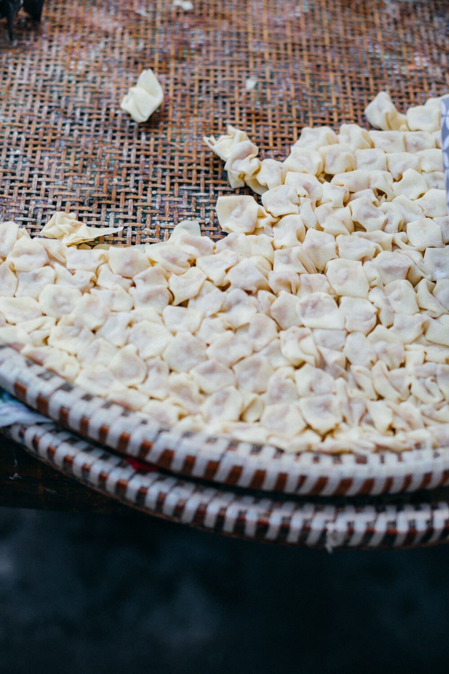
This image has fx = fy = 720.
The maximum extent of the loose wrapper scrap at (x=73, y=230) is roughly 2.4 in.
